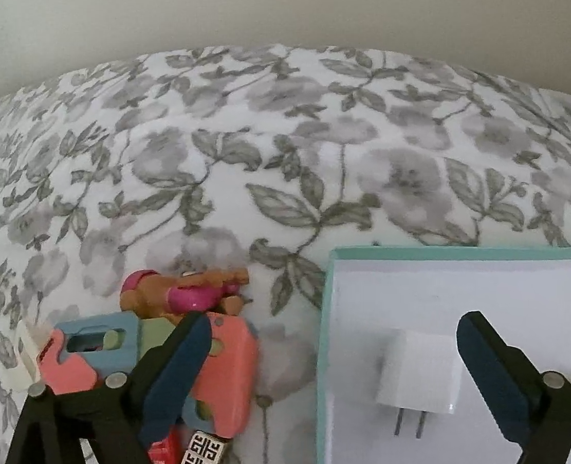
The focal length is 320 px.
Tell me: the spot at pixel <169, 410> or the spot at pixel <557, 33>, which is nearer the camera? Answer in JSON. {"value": "spot at pixel <169, 410>"}
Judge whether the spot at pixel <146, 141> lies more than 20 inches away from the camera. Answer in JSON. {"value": false}
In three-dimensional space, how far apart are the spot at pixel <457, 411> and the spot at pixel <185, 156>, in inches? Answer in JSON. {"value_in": 10.7}
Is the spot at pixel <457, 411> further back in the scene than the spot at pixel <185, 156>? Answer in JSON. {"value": false}
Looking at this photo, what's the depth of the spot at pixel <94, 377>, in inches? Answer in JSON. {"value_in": 4.8}
